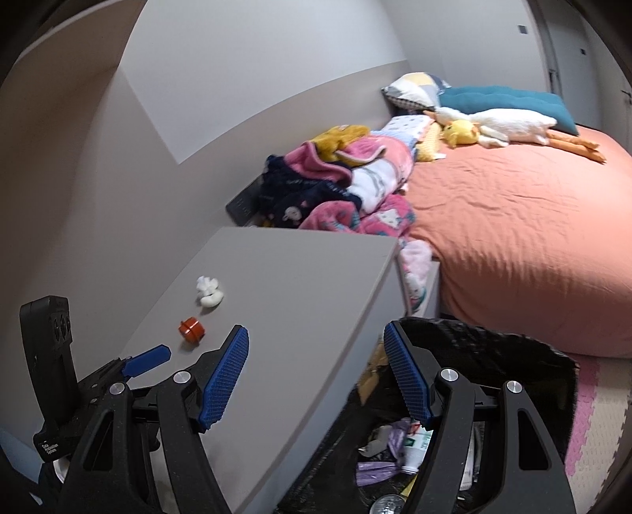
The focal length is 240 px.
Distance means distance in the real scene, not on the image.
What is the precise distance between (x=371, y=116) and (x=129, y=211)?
131.2cm

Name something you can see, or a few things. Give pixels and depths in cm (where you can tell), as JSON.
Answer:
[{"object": "orange sheet", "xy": [513, 237], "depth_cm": 55.4}, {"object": "black-lined trash bin", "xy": [509, 356], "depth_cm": 24.2}, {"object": "orange plastic cap", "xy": [190, 329], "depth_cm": 33.3}, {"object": "pink-and-white foam mat", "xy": [592, 415]}, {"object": "grey bedside tabletop", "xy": [300, 293], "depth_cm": 34.3}, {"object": "crumpled white tissue", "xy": [209, 295], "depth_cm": 39.8}]

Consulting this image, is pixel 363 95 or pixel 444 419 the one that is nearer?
pixel 444 419

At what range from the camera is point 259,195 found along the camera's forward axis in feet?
2.330

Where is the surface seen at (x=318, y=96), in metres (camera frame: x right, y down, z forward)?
(0.006, -0.716, 0.841)

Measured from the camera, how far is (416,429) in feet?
1.143

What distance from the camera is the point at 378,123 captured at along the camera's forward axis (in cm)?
128.1

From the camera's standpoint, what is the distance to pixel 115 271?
0.420m

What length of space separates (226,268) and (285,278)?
6.59 inches

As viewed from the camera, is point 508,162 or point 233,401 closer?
point 233,401

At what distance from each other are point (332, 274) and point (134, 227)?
471 millimetres

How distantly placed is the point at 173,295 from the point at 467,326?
1.936 feet

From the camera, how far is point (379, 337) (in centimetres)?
34.8

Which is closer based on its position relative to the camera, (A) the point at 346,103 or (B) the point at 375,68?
(A) the point at 346,103

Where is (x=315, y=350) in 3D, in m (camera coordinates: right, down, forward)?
(-0.002, 0.097, 0.271)

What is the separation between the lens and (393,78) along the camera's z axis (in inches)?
55.77

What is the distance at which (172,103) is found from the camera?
435 millimetres

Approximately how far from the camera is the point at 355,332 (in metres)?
0.275
